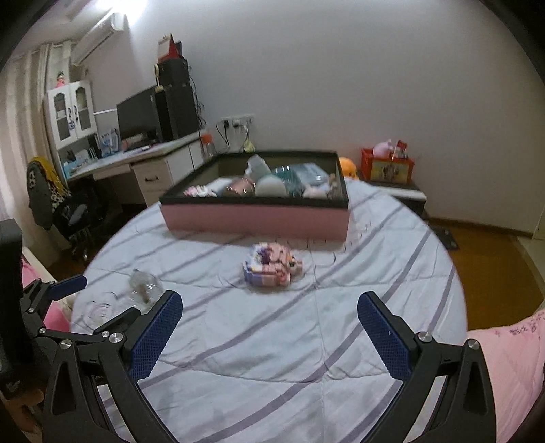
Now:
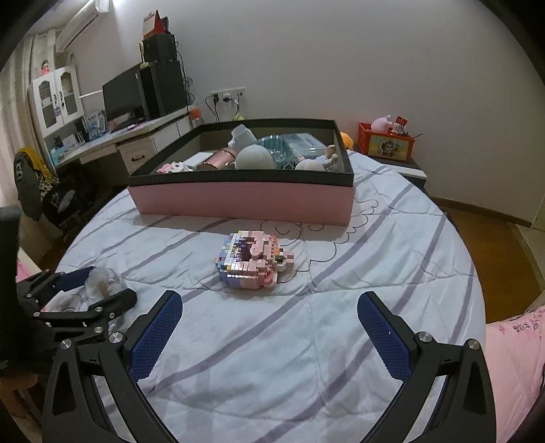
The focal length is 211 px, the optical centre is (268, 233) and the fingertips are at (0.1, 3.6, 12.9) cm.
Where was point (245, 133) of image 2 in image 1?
[260, 164]
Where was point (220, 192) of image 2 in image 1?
[242, 213]
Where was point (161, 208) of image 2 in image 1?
[188, 225]
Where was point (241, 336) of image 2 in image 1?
[262, 320]
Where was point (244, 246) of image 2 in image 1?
[264, 254]
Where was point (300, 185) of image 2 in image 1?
[307, 208]
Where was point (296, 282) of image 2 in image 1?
[304, 281]
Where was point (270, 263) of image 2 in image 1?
[285, 267]
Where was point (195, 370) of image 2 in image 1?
[227, 346]
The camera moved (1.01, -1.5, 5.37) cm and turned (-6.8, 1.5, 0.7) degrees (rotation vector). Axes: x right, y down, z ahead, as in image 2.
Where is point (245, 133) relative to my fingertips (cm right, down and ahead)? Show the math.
Match in image 1: (260, 164)
Lens distortion: small
Without the rotation = (260, 164) rotated by (6.8, -1.5, -0.7) degrees = (253, 135)
Parallax in x = 253 − 245 = 8 px, too small to triangulate
Depth ≈ 29.8 cm
Right of the camera ≈ -3.6 cm
Down from the camera ≈ -15.5 cm
From the fingertips = (right, down, depth) − fingertips = (-3.6, -15.5, 29.8) − (0.1, 3.6, 12.9) = (-3.7, -19.1, 16.9) cm
Between the fingers? no
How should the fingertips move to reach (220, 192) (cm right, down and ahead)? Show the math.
Match in image 1: (242, 213)
Lens distortion: too large to triangulate
Depth ≈ 21.2 cm
Right of the camera ≈ -5.0 cm
Down from the camera ≈ -4.3 cm
From the fingertips = (right, down, depth) − fingertips = (-5.0, -4.3, 21.2) − (0.1, 3.6, 12.9) = (-5.1, -7.9, 8.3) cm
Between the fingers? no
